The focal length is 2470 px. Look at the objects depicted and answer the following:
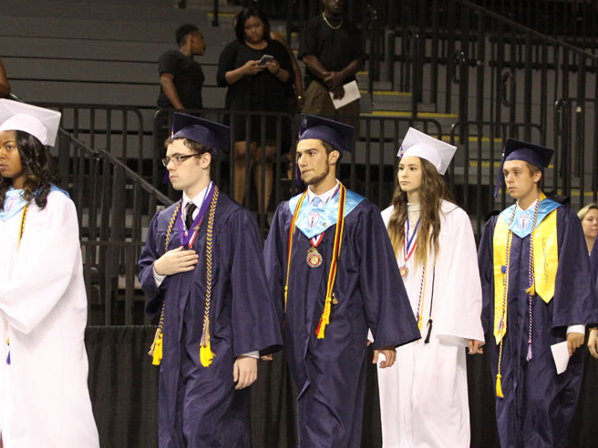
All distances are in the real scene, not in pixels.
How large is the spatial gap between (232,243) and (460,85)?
13.5m

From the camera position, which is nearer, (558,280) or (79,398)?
(79,398)

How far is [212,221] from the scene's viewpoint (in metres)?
11.1

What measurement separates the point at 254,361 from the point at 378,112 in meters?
14.8

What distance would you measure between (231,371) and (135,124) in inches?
528

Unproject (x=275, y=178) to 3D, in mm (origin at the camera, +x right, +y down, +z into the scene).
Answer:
(-190, -369, 20202)

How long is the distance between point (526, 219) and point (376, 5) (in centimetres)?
1253

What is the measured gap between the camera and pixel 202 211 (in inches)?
437

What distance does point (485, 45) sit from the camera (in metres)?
27.9

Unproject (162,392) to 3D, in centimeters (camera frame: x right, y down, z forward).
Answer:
(-60, 75, 1090)

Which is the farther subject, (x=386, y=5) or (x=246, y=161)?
(x=386, y=5)

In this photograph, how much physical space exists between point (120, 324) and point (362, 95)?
6.57m

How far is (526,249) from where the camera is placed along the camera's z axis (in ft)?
46.9

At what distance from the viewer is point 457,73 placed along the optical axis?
2831cm

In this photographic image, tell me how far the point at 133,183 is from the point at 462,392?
6.78 m

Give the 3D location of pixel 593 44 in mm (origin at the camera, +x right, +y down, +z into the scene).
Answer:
(3473, -2120, 29063)

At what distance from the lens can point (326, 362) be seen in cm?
1134

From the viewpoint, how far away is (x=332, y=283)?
11508 mm

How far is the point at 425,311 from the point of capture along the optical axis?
13437mm

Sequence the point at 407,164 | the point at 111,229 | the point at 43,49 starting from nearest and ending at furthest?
the point at 407,164, the point at 111,229, the point at 43,49

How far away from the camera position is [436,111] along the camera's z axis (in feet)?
84.8

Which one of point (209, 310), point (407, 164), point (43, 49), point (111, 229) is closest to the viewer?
point (209, 310)

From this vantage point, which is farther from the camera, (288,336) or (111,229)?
(111,229)
